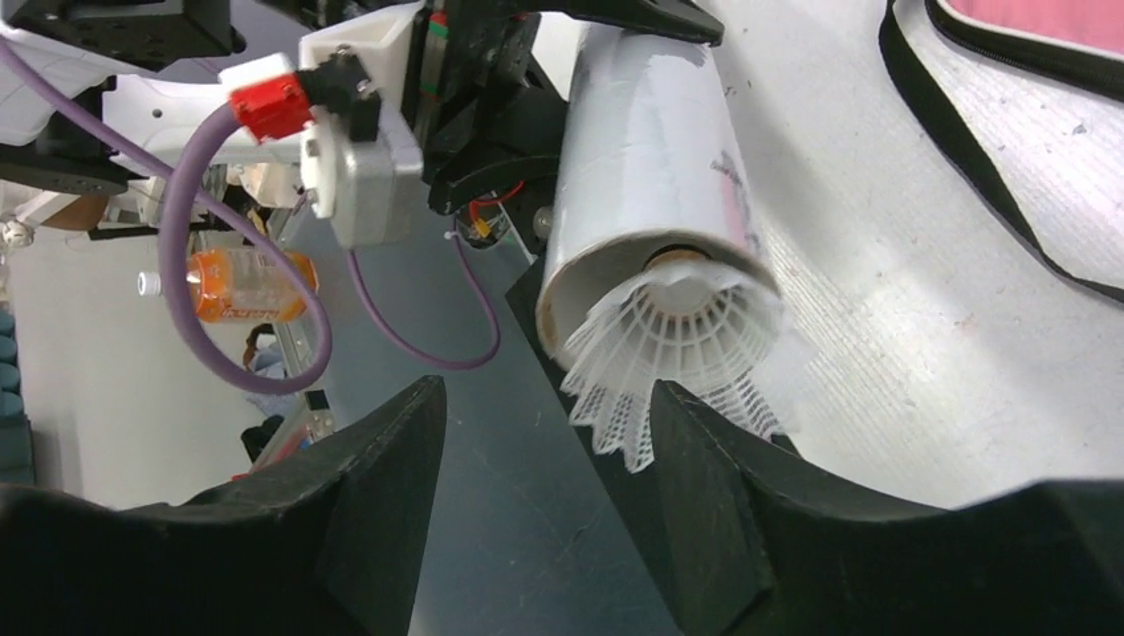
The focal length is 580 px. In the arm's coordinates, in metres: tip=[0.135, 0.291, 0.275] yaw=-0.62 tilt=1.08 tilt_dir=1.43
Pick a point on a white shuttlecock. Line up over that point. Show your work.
White shuttlecock: at (670, 331)
Spot straight below the gripper: (591, 382)
Gap right in the image ≈ 0.017 m
Gap up in the image ≈ 0.014 m
Image right, in the arm's axes = (cos(yaw), sin(yaw)) = (cos(-0.62), sin(-0.62)) = (0.814, -0.581)
Image up, in the arm's axes = (-sin(yaw), cos(yaw)) = (0.581, 0.814)
Move = gap right * image right + gap up * image up = 0.017 * (0.814, -0.581) + 0.014 * (0.581, 0.814) = (0.022, 0.002) m
New position = tip + move = (0.135, 0.291) + (0.022, 0.002) = (0.157, 0.293) m
Distance to move = sqrt(0.022^2 + 0.002^2) = 0.022 m
Already lined up (within 0.02 m)? 0.022 >= 0.02, so no
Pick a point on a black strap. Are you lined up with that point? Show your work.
Black strap: at (974, 146)
Spot straight below the gripper: (591, 382)
Gap right in the image ≈ 0.073 m
Gap up in the image ≈ 0.118 m
Image right, in the arm's axes = (cos(yaw), sin(yaw)) = (cos(-0.62), sin(-0.62)) = (0.814, -0.581)
Image up, in the arm's axes = (-sin(yaw), cos(yaw)) = (0.581, 0.814)
Move = gap right * image right + gap up * image up = 0.073 * (0.814, -0.581) + 0.118 * (0.581, 0.814) = (0.128, 0.054) m
New position = tip + move = (0.135, 0.291) + (0.128, 0.054) = (0.263, 0.345) m
Distance to move = sqrt(0.128^2 + 0.054^2) = 0.139 m
Lined up (within 0.02 m)? 0.139 >= 0.02, so no
